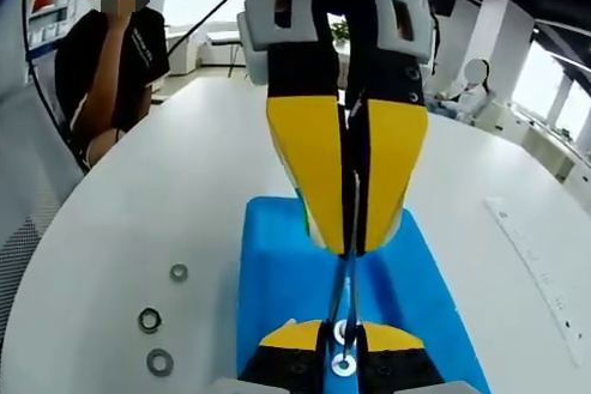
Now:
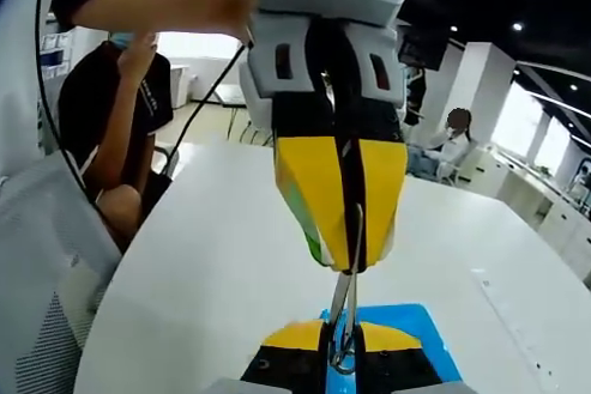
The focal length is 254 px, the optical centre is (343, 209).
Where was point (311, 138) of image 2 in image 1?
moved
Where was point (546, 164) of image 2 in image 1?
[567, 127]
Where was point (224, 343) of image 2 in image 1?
[152, 253]
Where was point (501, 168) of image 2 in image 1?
[521, 124]
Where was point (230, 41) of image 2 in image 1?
[237, 3]
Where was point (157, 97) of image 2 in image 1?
[152, 49]
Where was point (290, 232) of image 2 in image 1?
[263, 144]
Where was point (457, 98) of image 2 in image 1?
[474, 52]
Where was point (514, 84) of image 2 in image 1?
[534, 43]
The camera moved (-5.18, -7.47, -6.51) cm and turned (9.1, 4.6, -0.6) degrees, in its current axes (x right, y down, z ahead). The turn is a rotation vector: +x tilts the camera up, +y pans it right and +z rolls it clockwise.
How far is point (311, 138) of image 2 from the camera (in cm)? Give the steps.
Same point in image 1: it moved, so can't triangulate
Depth ≈ 8.6 cm
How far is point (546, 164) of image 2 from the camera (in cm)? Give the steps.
Same point in image 1: (567, 127)
Lens distortion: too large to triangulate
Depth ≈ 438.4 cm
